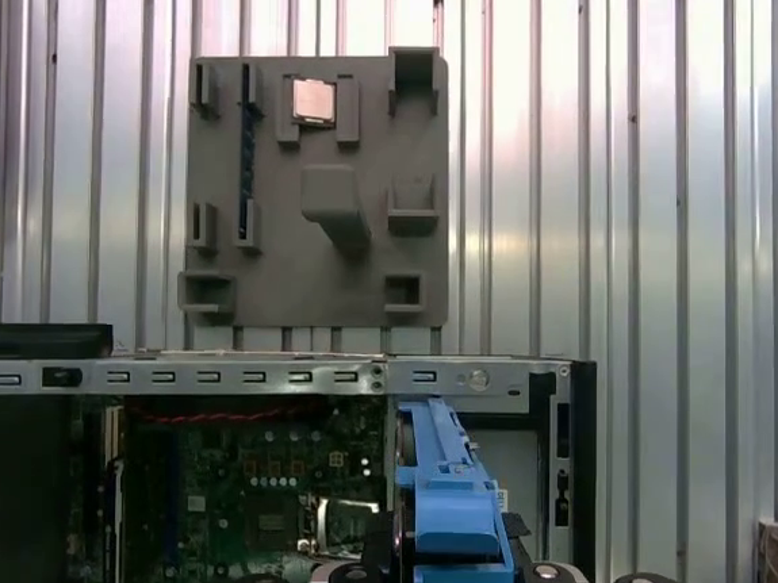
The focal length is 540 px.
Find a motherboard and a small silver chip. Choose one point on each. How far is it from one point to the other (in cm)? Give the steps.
Motherboard: pixel (203, 493), depth ≈ 41.0 cm
Small silver chip: pixel (311, 94), depth ≈ 42.0 cm
Difference in the image plane ≈ 32.1 cm
Depth difference = 42.0 − 41.0 = 1.0 cm
Straight-line distance = √(difference in the image plane² + depth difference²) = √(32.1² + 1.0²) = 32.1 cm
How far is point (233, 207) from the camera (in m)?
0.426
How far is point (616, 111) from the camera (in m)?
0.438
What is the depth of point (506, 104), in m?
0.438
